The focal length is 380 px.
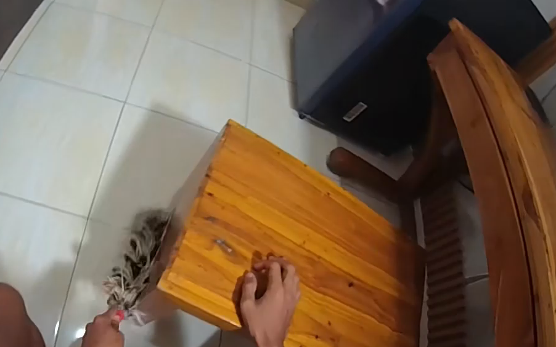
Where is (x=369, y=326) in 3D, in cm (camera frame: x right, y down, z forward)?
(19.8, 29.5, 70.5)

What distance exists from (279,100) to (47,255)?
982mm

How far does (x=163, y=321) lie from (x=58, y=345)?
0.272 metres

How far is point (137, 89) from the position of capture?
3.742 ft

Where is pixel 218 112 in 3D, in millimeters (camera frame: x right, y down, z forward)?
(-193, -204, 1250)

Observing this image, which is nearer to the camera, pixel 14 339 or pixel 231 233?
pixel 14 339

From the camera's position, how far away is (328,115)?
142.7cm

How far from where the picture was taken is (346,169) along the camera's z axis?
56.40 inches

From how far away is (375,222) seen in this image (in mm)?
825

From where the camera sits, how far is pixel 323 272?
709 millimetres

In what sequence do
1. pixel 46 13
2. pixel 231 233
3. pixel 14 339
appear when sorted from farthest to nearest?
pixel 46 13, pixel 231 233, pixel 14 339

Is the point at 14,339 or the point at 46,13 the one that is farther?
the point at 46,13

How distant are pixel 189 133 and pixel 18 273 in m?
0.656

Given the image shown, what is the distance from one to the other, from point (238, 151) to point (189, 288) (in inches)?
11.39

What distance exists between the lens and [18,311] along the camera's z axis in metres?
0.464

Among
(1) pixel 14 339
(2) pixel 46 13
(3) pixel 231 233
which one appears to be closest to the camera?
(1) pixel 14 339

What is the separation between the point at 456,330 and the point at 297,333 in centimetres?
81.8

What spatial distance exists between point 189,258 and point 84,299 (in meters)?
0.384

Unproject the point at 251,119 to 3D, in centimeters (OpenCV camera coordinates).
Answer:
(-8.6, -18.5, 129.2)

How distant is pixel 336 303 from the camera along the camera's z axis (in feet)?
2.267

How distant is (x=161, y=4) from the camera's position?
1.452 metres

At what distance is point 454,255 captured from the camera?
1.280 metres
